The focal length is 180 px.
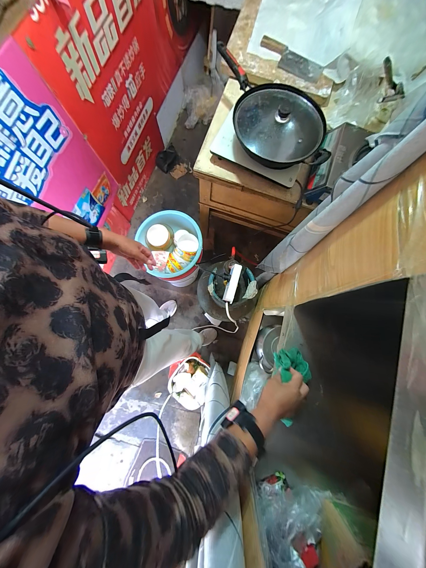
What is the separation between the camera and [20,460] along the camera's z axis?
0.441 ft

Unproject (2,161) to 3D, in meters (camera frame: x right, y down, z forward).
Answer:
(-0.743, -0.431, 0.646)

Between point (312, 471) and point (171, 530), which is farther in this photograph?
point (312, 471)

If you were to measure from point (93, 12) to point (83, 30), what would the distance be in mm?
120

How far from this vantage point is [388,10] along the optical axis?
0.728 metres

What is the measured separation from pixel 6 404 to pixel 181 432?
4.575 feet

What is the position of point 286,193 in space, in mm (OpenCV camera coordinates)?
(293, -362, 730)

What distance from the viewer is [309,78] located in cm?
80.5

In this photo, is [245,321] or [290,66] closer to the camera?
[290,66]

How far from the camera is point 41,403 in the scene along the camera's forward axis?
16.2cm

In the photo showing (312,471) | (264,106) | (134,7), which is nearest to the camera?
(312,471)

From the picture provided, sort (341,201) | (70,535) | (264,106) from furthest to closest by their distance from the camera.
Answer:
(264,106), (341,201), (70,535)

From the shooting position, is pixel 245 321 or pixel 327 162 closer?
pixel 327 162

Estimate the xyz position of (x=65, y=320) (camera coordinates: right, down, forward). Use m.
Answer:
(-0.164, 0.041, 0.204)

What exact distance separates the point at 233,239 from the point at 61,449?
147.2cm

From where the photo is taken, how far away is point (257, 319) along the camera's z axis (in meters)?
0.861

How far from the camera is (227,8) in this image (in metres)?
1.207

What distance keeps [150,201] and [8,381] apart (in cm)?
163.8

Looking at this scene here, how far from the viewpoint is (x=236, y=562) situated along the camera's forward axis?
0.982ft

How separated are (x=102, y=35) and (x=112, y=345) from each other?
136.7cm

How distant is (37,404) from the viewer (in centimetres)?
15.9

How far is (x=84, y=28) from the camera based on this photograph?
742 mm

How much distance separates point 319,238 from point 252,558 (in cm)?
62.0
